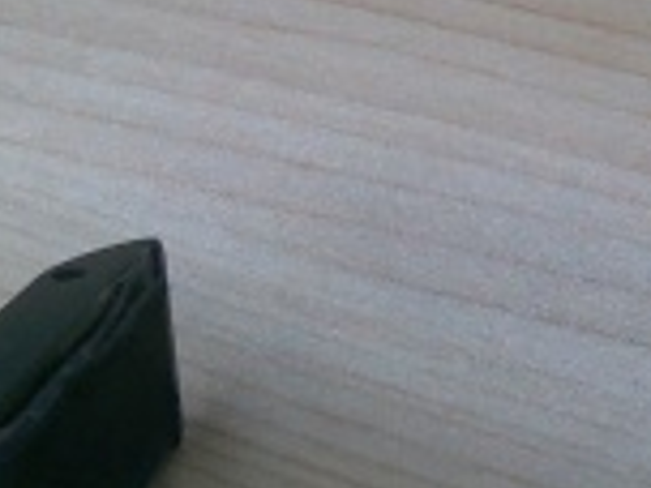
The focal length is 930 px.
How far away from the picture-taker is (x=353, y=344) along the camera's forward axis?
10.7 centimetres

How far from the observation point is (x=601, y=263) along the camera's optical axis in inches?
4.24

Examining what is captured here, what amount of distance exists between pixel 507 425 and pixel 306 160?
0.042 metres

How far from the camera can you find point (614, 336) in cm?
10.3

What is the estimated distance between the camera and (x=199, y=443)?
0.341ft

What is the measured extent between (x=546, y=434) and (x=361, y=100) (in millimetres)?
50

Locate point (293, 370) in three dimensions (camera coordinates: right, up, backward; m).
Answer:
(-0.003, -0.014, -0.107)

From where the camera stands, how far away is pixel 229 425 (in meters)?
0.105

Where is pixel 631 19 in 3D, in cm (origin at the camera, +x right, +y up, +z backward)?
(4.3, 3.1, -12.4)

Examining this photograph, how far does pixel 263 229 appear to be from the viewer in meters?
0.116

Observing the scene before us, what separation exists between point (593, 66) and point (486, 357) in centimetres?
4.4

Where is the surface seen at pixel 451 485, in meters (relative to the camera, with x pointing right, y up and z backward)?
(0.014, -0.025, -0.098)

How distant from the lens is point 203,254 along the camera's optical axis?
11.5 cm

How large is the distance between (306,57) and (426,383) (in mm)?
49

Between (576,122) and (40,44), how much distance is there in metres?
0.074

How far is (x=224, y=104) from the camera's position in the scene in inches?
4.93

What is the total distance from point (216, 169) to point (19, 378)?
0.056m

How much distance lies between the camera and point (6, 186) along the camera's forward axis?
123mm
